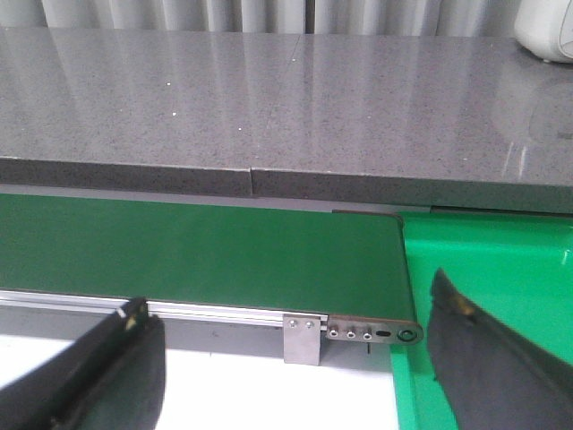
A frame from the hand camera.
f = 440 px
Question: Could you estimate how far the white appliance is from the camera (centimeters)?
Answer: The image puts the white appliance at a depth of 81.6 centimetres.

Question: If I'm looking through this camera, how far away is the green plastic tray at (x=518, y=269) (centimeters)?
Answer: The green plastic tray at (x=518, y=269) sits 52.6 centimetres from the camera.

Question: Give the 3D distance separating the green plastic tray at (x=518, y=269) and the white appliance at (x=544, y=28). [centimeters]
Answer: The real-world distance between the green plastic tray at (x=518, y=269) and the white appliance at (x=544, y=28) is approximately 53.4 centimetres.

